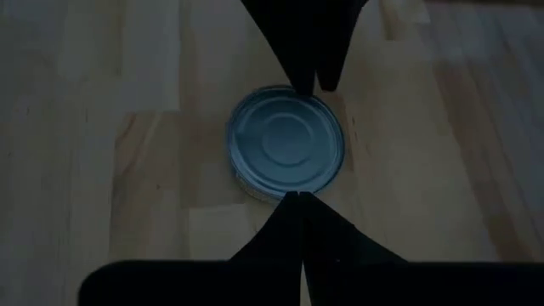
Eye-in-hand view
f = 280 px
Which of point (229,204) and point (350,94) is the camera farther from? point (350,94)
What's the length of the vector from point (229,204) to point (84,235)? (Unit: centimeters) 9.6
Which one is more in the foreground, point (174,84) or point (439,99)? point (174,84)
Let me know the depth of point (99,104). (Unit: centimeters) 21.2
